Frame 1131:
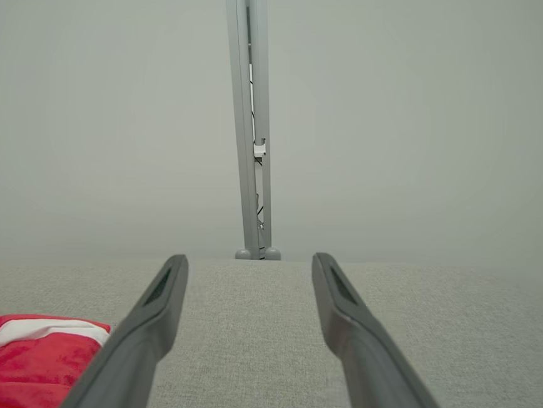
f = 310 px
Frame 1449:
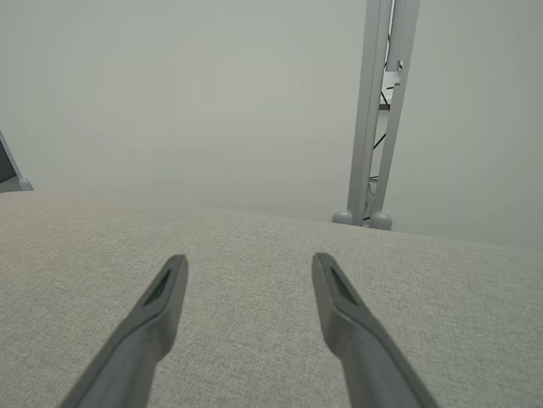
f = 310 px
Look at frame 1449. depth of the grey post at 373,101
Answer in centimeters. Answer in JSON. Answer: {"estimate_cm": 54.5}
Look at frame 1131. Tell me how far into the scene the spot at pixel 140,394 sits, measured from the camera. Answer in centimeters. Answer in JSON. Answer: {"estimate_cm": 6.2}
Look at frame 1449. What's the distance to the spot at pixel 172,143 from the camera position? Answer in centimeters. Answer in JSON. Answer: {"estimate_cm": 69.2}
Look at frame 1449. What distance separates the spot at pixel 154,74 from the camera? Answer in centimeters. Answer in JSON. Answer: {"estimate_cm": 63.3}
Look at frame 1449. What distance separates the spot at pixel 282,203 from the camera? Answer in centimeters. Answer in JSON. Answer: {"estimate_cm": 67.6}
